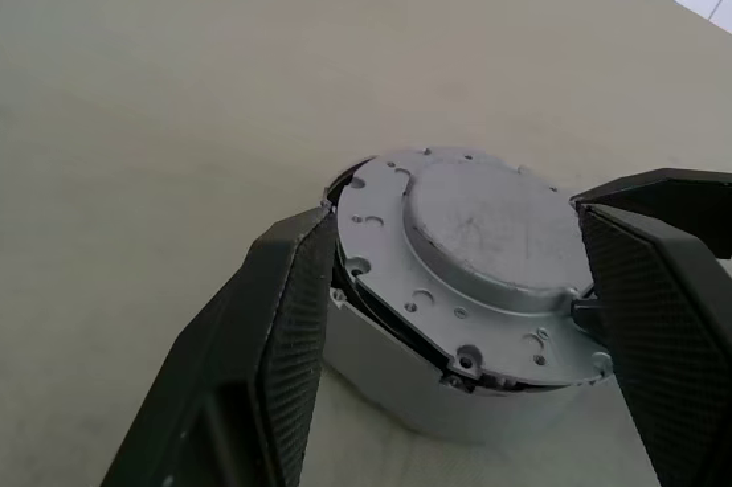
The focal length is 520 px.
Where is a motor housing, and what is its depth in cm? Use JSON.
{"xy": [414, 367], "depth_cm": 12.7}
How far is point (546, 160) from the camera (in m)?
0.282
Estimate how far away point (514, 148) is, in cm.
28.1
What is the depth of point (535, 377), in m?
0.122
